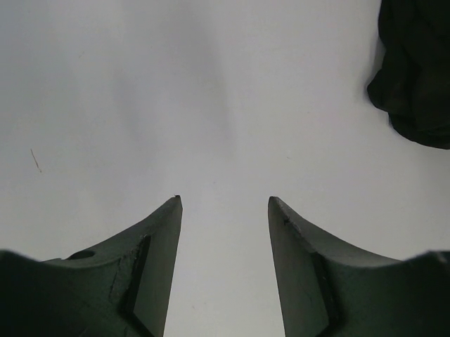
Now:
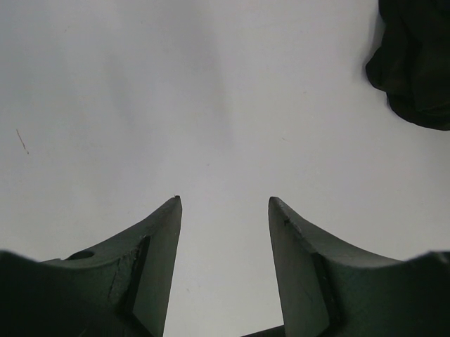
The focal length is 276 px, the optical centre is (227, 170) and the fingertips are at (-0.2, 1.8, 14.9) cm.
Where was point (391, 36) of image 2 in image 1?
[391, 60]
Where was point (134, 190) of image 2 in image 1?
[139, 201]
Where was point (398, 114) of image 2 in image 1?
[400, 133]
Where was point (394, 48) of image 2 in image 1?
[394, 71]
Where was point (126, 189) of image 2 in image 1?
[131, 199]
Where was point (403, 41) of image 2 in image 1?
[403, 65]
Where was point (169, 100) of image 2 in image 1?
[175, 114]
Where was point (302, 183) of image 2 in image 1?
[305, 196]
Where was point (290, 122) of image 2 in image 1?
[293, 139]
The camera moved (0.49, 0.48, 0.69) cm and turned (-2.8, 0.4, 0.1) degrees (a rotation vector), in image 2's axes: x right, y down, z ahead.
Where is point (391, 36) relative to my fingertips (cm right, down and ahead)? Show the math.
Match in image 1: (391, 60)
Lens distortion: small
With the camera's turn undone = (391, 60) rotated by (2.8, -0.4, -0.1) degrees = (392, 44)
Shift in y = 44 - 36 = 8 px, too small to triangulate
Depth ~ 26.8 cm
Right of the camera ~ 16.2 cm
Down from the camera ~ -13.2 cm
Offset = (right, down, depth) - fingertips = (16.2, -13.2, 26.8) - (-0.2, 1.8, 14.9) = (16.4, -15.0, 11.9) cm
Between the fingers? no
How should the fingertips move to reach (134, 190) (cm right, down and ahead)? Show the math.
Match in image 1: (139, 201)
Lens distortion: small
With the camera's turn undone = (139, 201) rotated by (2.8, -0.4, -0.1) degrees = (137, 188)
Shift in x = 137 - 134 = 3 px, too small to triangulate
Depth ~ 29.8 cm
Right of the camera = (x - centre x) * depth / focal length = (134 - 227) * 29.8 / 276 = -10.0 cm
Down from the camera = (y - centre y) * depth / focal length = (190 - 170) * 29.8 / 276 = 2.2 cm
Offset = (right, down, depth) - fingertips = (-10.0, 2.2, 29.8) - (-0.2, 1.8, 14.9) = (-9.8, 0.4, 14.9) cm
Between the fingers? no
